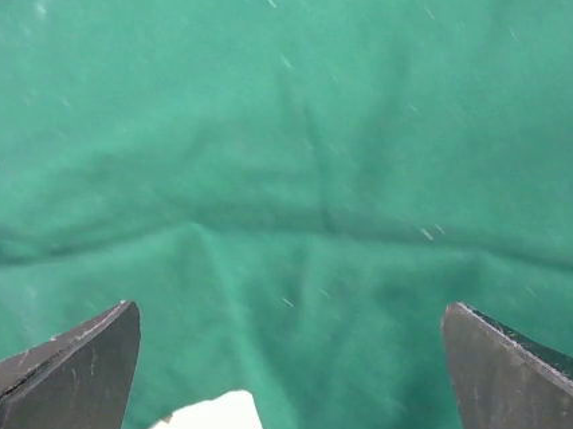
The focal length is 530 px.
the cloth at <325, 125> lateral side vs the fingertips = right
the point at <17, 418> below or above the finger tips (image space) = below
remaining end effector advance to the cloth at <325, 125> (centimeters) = 13
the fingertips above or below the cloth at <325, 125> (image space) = below
